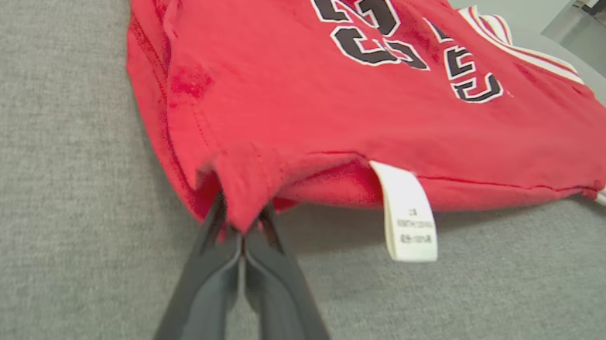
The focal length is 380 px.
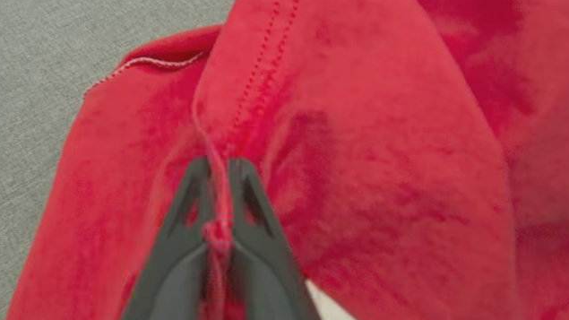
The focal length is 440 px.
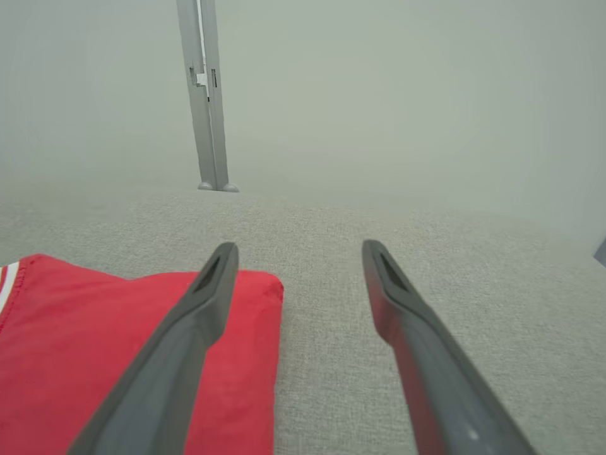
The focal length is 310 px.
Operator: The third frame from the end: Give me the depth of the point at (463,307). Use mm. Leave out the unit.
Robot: 178
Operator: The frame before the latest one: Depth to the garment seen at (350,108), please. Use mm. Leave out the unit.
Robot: 99
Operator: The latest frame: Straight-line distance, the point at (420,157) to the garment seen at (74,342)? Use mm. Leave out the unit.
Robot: 694
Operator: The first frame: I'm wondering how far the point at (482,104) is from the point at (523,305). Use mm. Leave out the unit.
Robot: 142
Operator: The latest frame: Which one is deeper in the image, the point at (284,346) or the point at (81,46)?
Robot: point at (81,46)
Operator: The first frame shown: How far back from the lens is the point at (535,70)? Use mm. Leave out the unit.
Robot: 367
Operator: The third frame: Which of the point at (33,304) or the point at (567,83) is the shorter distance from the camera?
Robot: point at (33,304)
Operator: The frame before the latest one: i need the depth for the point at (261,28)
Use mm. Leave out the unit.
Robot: 111
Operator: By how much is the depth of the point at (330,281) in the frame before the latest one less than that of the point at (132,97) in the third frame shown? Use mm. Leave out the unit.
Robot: 596
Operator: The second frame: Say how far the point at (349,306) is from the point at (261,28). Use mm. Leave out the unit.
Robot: 69
